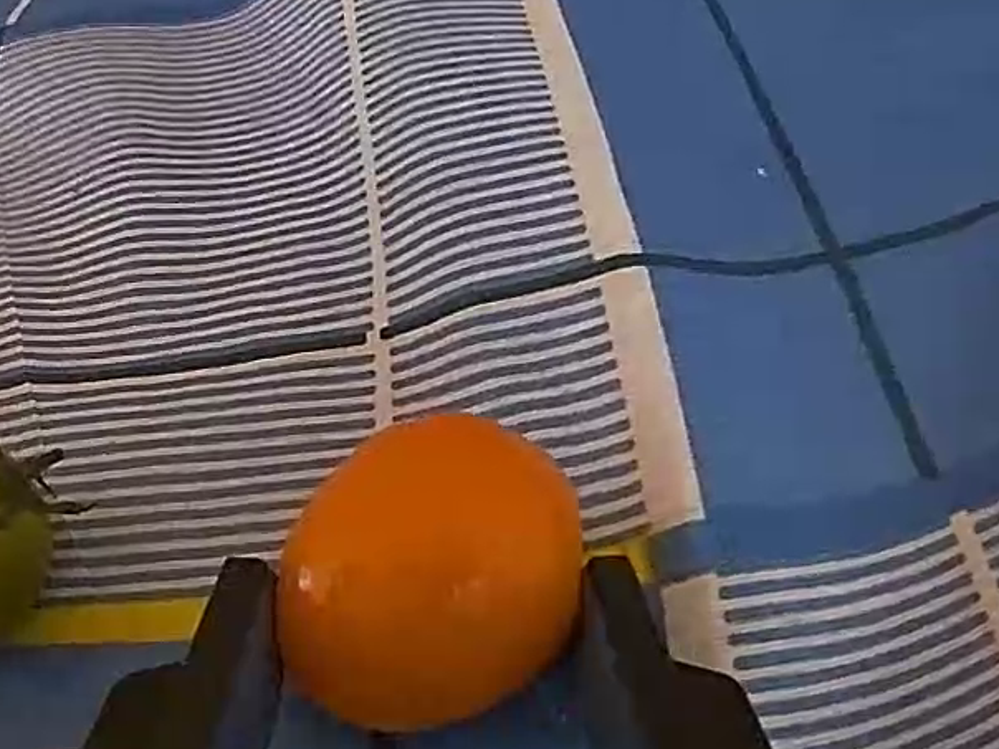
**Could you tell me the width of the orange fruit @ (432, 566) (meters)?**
about 0.03 m

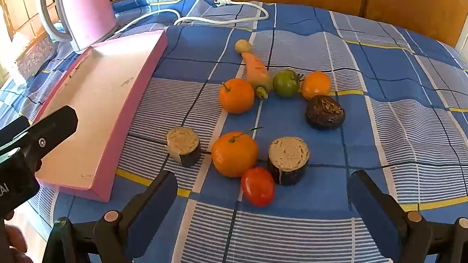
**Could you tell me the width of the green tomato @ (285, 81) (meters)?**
about 0.03 m

